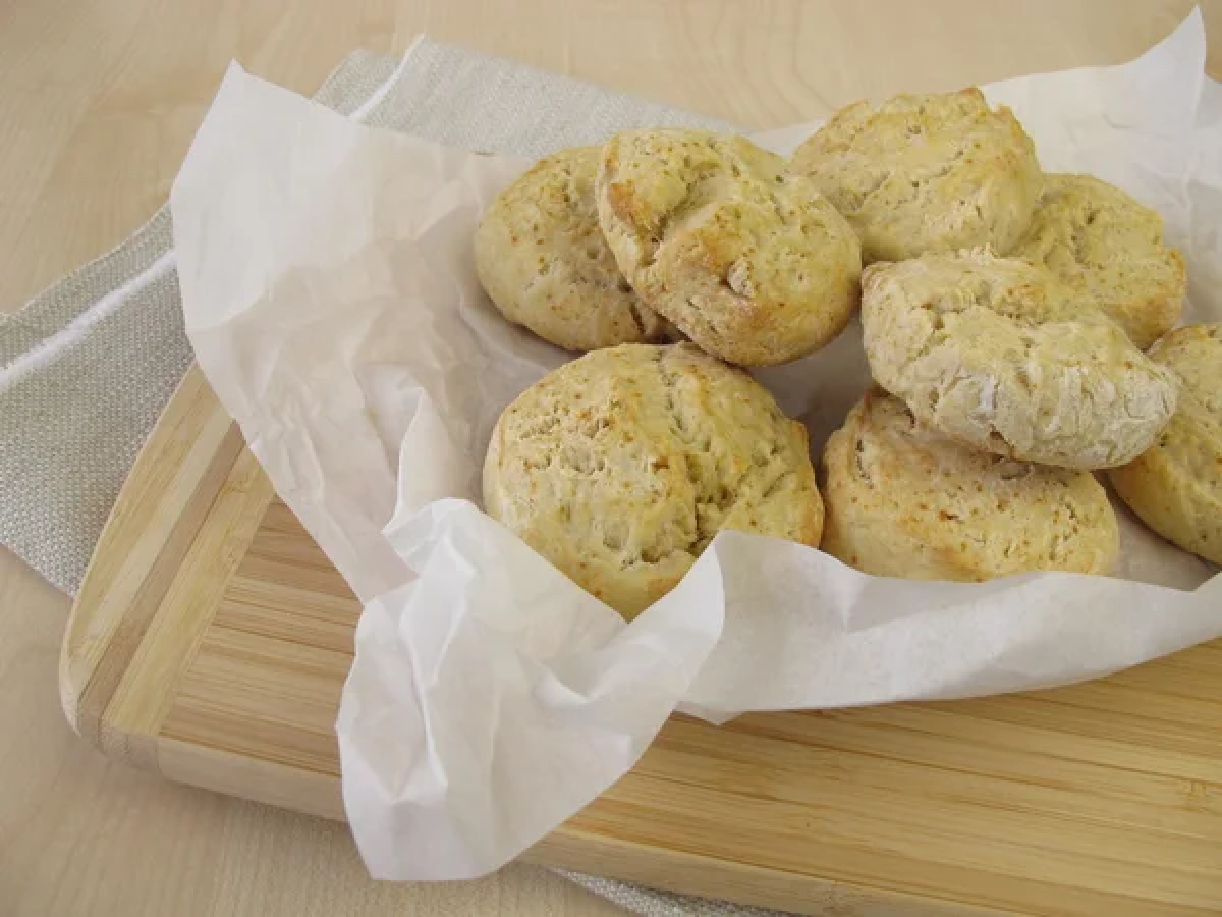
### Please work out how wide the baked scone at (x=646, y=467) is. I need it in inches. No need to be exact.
3in

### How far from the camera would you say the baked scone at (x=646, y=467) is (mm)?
440mm

